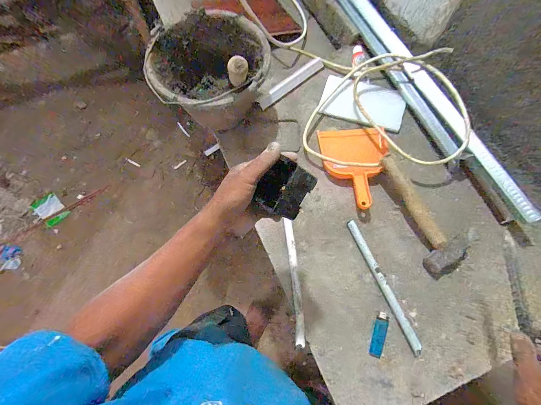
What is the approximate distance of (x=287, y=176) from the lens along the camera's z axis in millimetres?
351

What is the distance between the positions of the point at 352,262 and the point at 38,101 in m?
1.82

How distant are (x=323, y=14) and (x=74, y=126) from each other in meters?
1.40

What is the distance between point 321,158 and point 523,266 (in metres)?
0.50

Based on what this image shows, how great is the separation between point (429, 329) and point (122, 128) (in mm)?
1633

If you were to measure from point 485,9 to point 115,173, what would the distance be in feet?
5.12

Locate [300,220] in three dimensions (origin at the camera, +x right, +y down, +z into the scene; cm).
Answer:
(6.6, 4.0, 60.5)

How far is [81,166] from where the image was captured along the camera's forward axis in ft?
4.67

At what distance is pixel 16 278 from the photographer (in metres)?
1.25

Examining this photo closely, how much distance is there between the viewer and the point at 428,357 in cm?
52.0

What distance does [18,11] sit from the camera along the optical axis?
1.25 meters

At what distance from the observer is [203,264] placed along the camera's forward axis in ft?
1.14

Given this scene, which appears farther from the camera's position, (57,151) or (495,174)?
(57,151)

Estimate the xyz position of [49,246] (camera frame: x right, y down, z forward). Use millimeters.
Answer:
(-1065, 211, 1296)

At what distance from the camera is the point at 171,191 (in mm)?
1400

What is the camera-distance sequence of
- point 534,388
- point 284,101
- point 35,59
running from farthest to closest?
point 35,59, point 284,101, point 534,388

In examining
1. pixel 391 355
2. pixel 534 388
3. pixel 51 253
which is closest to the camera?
pixel 534 388

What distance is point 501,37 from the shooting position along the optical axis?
0.51 m

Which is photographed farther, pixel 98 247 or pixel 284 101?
pixel 98 247

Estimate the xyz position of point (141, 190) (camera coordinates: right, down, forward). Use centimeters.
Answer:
(-67.1, -6.3, 140.4)

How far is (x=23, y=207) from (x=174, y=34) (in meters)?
1.31

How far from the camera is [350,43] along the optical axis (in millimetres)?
739
